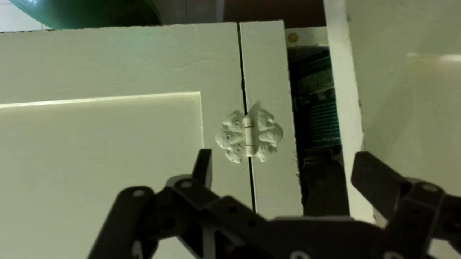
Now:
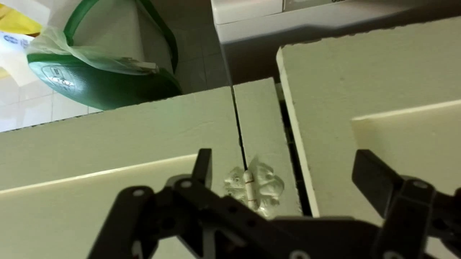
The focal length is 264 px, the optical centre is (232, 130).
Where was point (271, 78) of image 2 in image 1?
[281, 21]
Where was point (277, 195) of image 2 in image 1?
[275, 142]
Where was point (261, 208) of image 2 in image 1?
[258, 154]
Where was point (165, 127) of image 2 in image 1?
[159, 58]
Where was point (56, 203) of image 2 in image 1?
[22, 130]
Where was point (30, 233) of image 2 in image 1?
out of view
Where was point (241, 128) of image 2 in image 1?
[245, 70]
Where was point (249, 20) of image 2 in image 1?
out of view
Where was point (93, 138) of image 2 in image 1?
[70, 59]
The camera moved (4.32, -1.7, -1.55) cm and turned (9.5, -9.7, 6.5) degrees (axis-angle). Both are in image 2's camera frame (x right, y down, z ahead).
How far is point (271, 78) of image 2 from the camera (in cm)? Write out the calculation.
In image 1: (281, 21)
Lens distortion: small
Corrected for the turn = (281, 21) rotated by (-9.5, 9.7, -6.5) degrees = (315, 59)
Shift in x = 315 - 271 = 44 px
Pixels from centre = 315 - 232 = 83 px
Depth = (focal length * move right - pixels from centre * move ahead) / shift = (264 * 4.32 - 83 * (-1.55)) / 44 = (1140.48 - (-128.65)) / 44 = 1269.13 / 44 = 28.8 cm
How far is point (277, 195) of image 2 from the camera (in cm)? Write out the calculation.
In image 1: (275, 142)
Lens distortion: small
Corrected for the turn = (275, 142) rotated by (-9.5, 9.7, -6.5) degrees = (328, 180)
Shift in x = 328 - 277 = 51 px
Pixels from centre = 328 - 232 = 96 px
Depth = (focal length * move right - pixels from centre * move ahead) / shift = (264 * 4.32 - 96 * (-1.55)) / 51 = (1140.48 - (-148.8)) / 51 = 1289.28 / 51 = 25.3 cm
